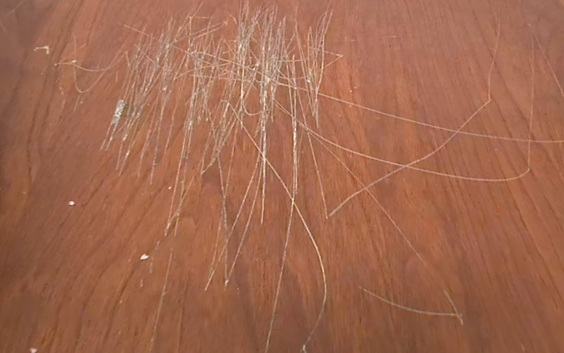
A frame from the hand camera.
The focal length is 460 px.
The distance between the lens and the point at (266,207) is 210 mm.
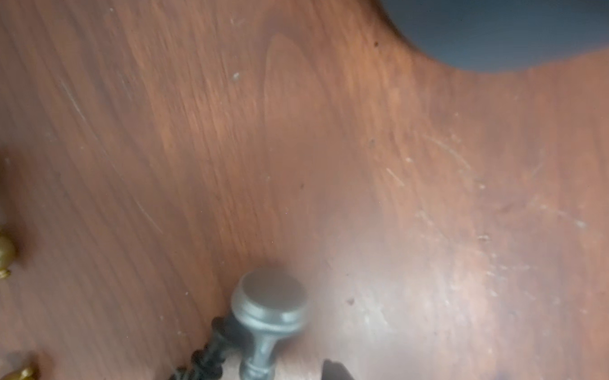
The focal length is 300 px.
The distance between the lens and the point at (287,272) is 114 mm.
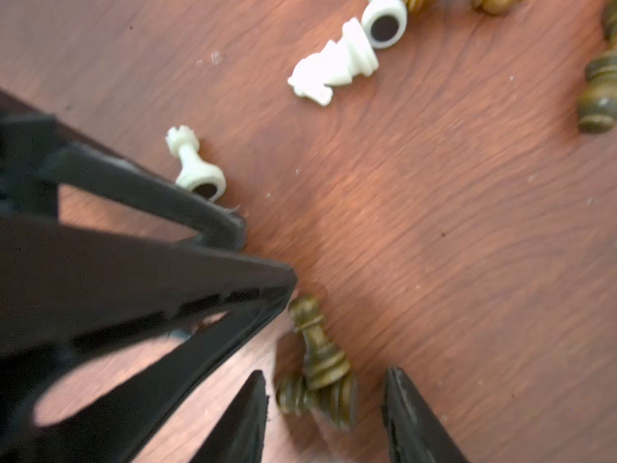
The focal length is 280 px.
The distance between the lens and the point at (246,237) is 106 mm.
